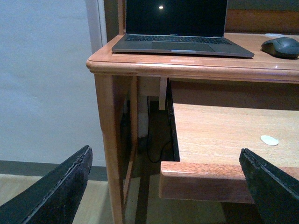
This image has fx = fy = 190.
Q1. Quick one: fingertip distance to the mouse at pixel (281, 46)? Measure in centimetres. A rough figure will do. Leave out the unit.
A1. 43

